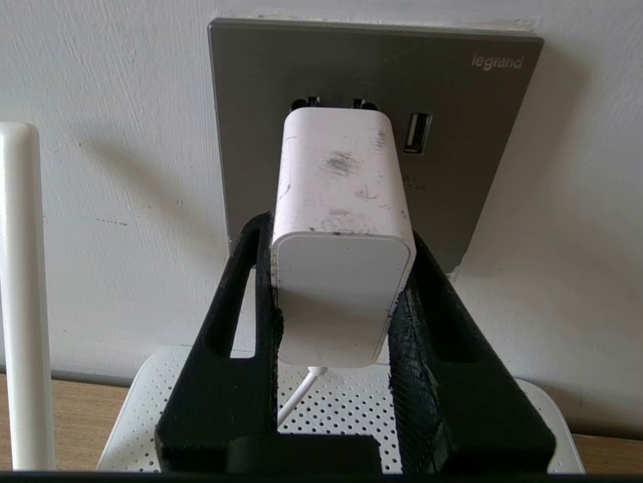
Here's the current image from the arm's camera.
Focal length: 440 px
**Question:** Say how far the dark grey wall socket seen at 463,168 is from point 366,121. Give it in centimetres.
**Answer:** 4.8 cm

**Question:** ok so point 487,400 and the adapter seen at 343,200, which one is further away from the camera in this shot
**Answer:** the adapter seen at 343,200

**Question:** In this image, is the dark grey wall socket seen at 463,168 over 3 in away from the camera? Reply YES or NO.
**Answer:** YES

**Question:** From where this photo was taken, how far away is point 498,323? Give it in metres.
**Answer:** 0.223 m

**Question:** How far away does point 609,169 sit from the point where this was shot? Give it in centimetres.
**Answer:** 16.9 cm

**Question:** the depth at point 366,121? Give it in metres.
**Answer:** 0.120 m

